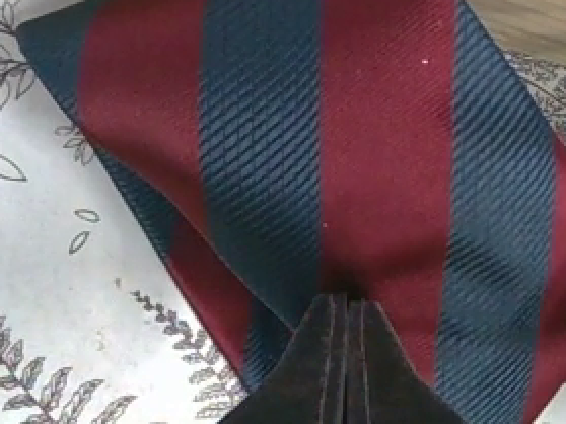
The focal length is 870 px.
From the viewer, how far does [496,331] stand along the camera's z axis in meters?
0.154

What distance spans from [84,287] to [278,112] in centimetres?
6.1

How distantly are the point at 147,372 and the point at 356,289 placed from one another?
0.059 meters

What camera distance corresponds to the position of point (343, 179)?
138mm

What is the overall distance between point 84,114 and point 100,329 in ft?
0.167

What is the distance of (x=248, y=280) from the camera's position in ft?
0.494

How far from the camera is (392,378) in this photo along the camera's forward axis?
0.341 ft

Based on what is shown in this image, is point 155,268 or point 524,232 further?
point 155,268

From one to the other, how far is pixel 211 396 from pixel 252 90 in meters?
0.079

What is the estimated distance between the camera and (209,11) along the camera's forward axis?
5.59 inches

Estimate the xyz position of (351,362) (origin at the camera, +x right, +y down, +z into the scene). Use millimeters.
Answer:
(9, 19, 113)

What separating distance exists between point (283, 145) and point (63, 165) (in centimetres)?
5.4

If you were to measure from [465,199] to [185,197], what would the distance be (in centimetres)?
4.6

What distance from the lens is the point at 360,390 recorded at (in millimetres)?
101

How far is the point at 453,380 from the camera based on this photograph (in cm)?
15.6

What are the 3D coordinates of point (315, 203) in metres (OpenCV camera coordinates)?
(0.006, -0.001, 0.140)

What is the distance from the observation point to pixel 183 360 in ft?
0.612

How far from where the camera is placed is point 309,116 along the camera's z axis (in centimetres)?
13.8

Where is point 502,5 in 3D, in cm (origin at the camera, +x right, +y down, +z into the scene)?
(4.7, -4.5, 18.4)
